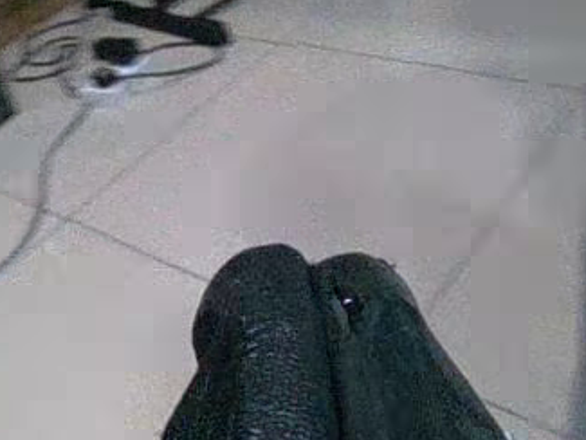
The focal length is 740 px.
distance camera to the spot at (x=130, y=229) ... 1036 mm.
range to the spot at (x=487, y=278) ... 850 mm.
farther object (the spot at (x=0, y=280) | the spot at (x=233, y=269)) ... The spot at (x=0, y=280).
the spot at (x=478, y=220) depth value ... 920 mm.
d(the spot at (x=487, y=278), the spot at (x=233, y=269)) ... 792 mm.
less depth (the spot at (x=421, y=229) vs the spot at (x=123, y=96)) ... The spot at (x=421, y=229).
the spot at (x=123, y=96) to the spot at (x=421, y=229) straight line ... 654 mm.
